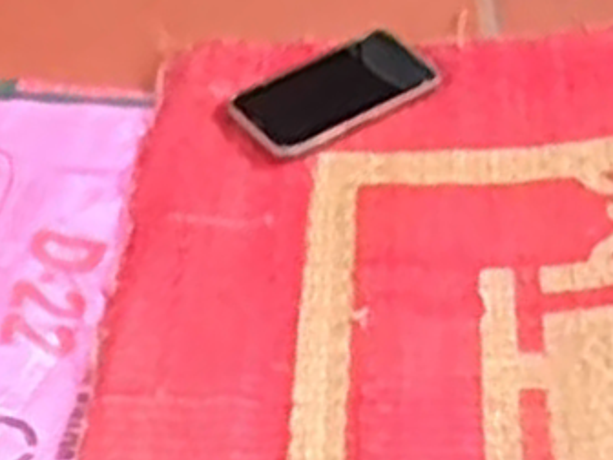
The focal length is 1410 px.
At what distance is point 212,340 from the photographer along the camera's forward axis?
862 mm

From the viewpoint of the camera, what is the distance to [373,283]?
0.88 meters

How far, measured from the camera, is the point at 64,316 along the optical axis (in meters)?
0.87

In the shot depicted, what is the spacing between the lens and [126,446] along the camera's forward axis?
31.80 inches

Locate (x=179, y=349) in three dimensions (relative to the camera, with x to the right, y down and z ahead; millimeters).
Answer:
(-77, 72, 854)

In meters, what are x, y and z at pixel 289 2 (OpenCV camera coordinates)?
(-0.013, -0.178, 1.103)

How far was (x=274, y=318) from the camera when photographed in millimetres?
876

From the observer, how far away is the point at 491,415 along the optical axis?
32.39 inches

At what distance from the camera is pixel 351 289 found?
0.88m

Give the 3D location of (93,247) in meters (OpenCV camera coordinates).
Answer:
(-0.137, 0.011, 0.915)

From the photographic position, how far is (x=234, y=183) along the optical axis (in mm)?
951

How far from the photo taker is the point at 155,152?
3.198 feet
